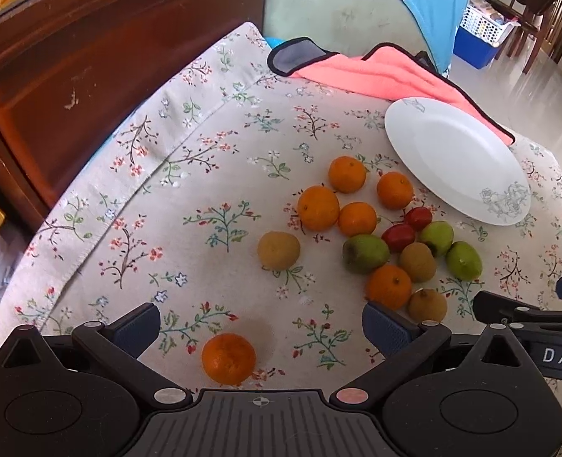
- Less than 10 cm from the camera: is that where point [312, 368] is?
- no
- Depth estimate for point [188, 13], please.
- About 27.0 cm from the camera.
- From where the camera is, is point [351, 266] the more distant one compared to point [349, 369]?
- yes
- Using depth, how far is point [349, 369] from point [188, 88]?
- Just about 30.0 cm.
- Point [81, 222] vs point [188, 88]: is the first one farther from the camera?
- no
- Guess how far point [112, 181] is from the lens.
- About 23.0 cm.
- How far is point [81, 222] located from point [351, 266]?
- 21.0 cm or so.
